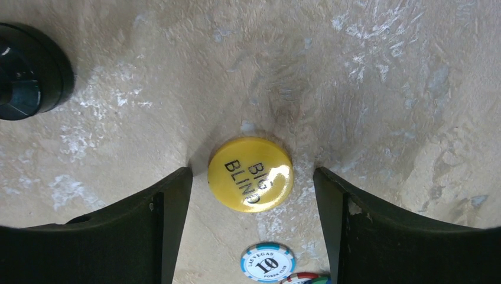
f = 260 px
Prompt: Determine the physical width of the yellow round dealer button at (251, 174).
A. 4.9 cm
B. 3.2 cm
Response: A. 4.9 cm

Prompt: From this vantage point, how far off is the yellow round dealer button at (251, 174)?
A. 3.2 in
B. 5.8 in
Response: B. 5.8 in

